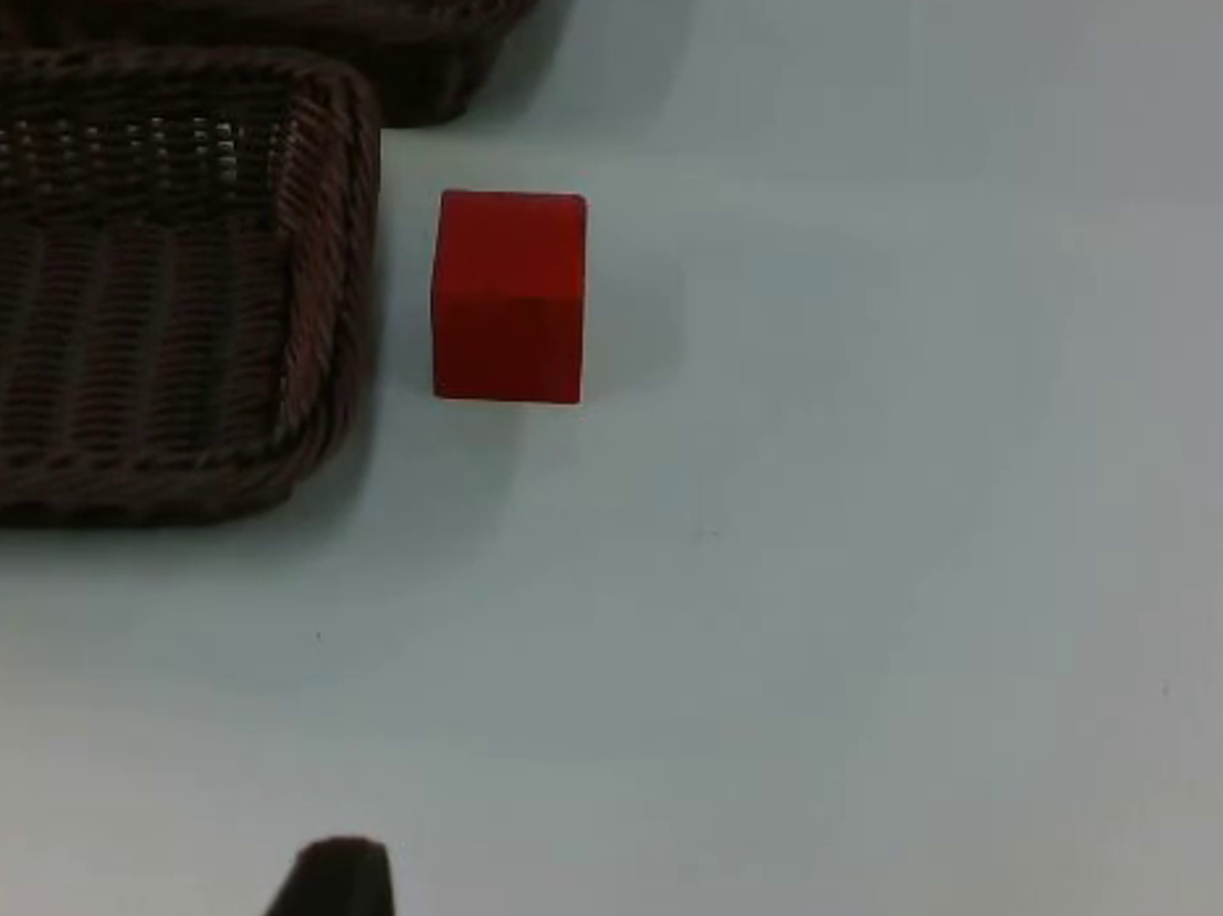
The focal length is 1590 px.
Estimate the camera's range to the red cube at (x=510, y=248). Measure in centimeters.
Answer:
49.8 centimeters.
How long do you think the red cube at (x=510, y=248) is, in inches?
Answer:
2.6 inches.
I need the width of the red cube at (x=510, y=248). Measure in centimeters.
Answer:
4.6 centimeters.
